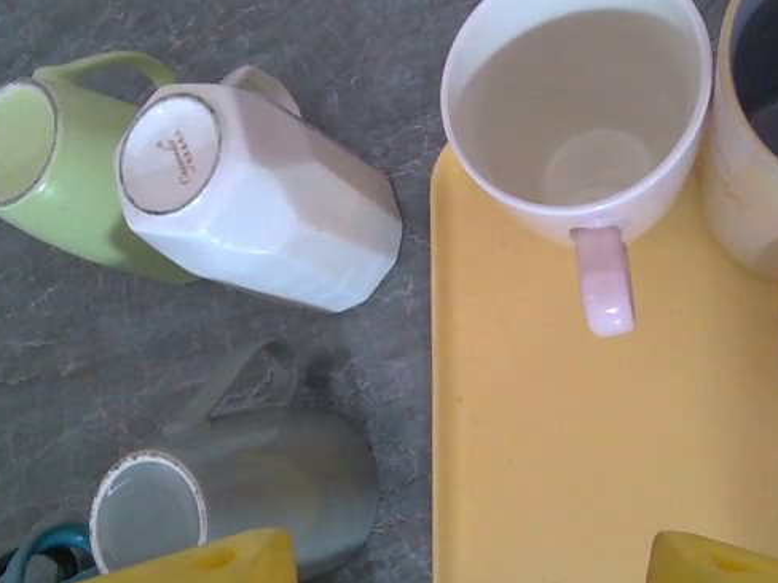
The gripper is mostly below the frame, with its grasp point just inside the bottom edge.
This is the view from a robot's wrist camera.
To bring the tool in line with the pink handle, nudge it right.
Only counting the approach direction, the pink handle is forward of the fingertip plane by 10.7 cm.
